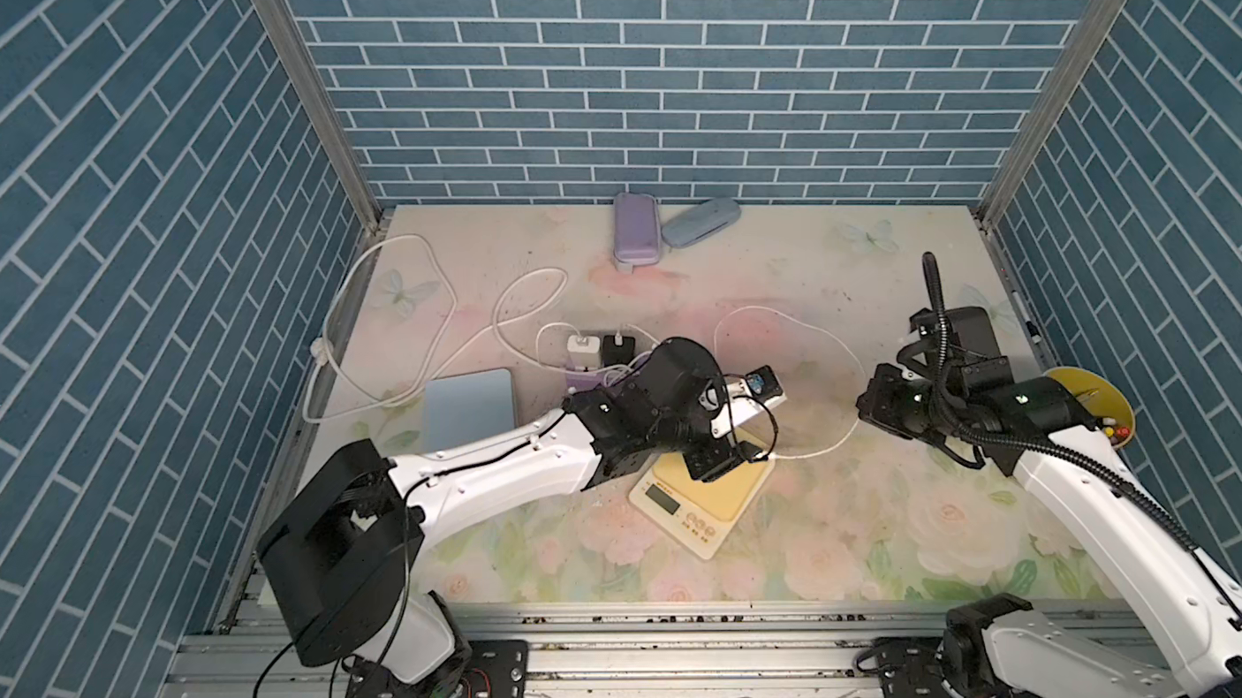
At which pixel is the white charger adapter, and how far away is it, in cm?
(586, 351), 94.0 cm
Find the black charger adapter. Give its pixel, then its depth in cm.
(614, 354), 95.0 cm
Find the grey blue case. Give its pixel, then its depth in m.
(710, 217), 1.198 m
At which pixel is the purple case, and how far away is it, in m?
(637, 231), 1.176 m
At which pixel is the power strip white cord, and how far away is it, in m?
(438, 360), 1.017 m
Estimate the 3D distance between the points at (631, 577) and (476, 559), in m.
0.202
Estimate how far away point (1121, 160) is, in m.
0.925
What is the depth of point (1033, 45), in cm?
101.0
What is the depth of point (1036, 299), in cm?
114.6
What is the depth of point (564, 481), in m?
0.560
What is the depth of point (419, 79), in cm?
105.2
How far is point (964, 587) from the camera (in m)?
0.824
